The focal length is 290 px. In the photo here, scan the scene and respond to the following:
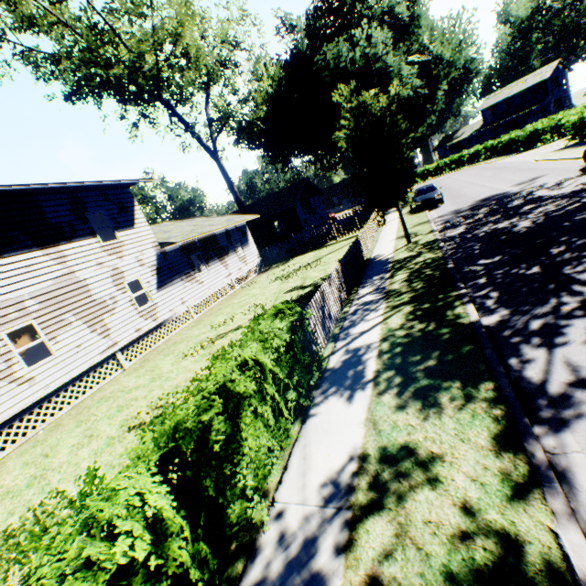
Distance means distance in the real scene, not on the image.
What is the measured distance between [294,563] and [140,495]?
5.99 ft

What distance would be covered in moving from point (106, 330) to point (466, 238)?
15863 mm

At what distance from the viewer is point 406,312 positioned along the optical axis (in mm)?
7684

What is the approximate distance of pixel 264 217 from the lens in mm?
30594

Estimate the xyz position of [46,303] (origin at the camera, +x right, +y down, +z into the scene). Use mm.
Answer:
(-9468, 404, 11242)

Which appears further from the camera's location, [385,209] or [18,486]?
[385,209]

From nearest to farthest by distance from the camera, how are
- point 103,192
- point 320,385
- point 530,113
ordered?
1. point 320,385
2. point 103,192
3. point 530,113

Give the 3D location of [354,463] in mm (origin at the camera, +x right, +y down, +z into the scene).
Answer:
(857, 2368, 4062)

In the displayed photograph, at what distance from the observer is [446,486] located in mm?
3320

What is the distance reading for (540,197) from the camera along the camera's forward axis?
13.4 metres

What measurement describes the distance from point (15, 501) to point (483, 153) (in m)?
57.9

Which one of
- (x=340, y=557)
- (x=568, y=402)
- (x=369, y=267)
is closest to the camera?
(x=340, y=557)

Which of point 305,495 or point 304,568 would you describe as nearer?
point 304,568

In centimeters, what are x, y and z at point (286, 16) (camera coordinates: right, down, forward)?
(-85, -3415, 3612)

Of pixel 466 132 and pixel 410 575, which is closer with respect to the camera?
pixel 410 575

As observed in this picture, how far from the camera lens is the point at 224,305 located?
18359 millimetres

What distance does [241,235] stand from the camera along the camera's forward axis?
24.3 metres

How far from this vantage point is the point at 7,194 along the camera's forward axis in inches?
422

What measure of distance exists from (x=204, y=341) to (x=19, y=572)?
8.36m

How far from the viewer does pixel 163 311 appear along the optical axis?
15797 mm

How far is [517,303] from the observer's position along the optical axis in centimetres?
632

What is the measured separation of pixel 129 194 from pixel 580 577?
18.9 meters

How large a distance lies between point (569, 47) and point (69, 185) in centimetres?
11023
